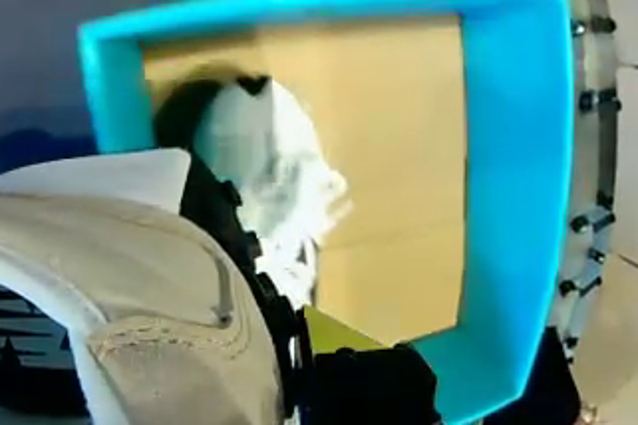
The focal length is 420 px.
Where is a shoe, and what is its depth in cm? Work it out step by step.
Pixel: (255, 138)
Endpoints: (226, 86), (317, 255)
Span in pixels = √((317 - 226)² + (255 - 86)²) = 192 px
True span ≈ 13.3 cm
Distance from the camera = focal length · true span / span in pixels = 420 · 13.3 / 192 = 29.1 cm
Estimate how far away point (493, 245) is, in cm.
35.4
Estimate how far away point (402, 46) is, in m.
0.346
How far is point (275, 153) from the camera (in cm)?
28.1
